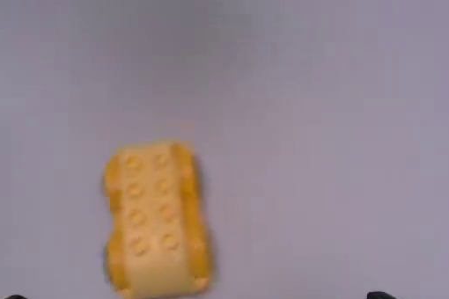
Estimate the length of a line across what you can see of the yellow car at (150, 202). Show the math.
Actual span ≈ 8.7 cm
Endpoints: (142, 145), (164, 298)
Apparent span = √((164 - 142)² + (298 - 145)²) = 155 px
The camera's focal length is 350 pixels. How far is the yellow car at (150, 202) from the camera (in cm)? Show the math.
Distance from the camera = focal length × actual span / apparent span = 350 × 8.7 / 155 = 19.6 cm
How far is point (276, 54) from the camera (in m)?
0.268
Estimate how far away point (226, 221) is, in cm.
21.7
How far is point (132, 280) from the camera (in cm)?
17.5
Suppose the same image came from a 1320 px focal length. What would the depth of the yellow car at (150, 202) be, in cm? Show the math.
Distance from the camera = focal length × actual span / apparent span = 1320 × 8.7 / 155 = 74.1 cm
